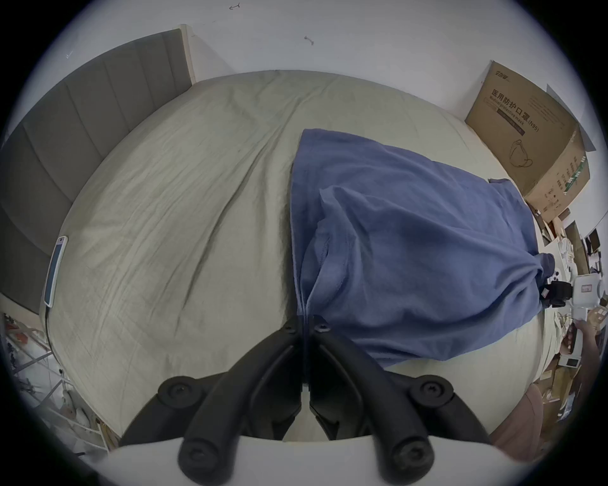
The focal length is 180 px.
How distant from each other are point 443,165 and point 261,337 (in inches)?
15.52

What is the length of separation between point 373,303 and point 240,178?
8.03 inches

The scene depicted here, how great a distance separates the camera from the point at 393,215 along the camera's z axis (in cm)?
18.0

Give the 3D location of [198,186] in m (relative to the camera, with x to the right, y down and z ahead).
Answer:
(-0.138, -0.075, 0.201)

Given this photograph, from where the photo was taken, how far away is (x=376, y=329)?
0.461ft

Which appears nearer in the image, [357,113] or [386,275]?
[386,275]

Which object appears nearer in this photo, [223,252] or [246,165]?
[223,252]

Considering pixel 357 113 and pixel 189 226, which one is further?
pixel 357 113

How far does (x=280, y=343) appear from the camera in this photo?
0.248 ft

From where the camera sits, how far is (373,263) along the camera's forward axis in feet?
0.548

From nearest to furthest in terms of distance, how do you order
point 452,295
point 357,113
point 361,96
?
1. point 452,295
2. point 357,113
3. point 361,96

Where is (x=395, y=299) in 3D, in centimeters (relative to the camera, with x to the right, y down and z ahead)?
(8.6, 5.3, 15.1)

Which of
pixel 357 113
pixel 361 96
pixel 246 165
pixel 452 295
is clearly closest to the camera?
pixel 452 295

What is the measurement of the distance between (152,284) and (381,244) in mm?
247

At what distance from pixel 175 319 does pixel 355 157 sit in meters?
0.297

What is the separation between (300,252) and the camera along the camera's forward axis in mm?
165

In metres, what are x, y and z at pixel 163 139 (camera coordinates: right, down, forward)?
(-0.302, -0.224, 0.265)

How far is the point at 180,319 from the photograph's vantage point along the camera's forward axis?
133mm

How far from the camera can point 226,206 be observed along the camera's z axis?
0.188 metres

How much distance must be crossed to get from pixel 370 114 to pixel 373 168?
22.4cm

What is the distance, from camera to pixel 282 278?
156 millimetres

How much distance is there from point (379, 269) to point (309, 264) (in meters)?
0.070

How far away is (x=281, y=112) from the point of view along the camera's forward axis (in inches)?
11.79
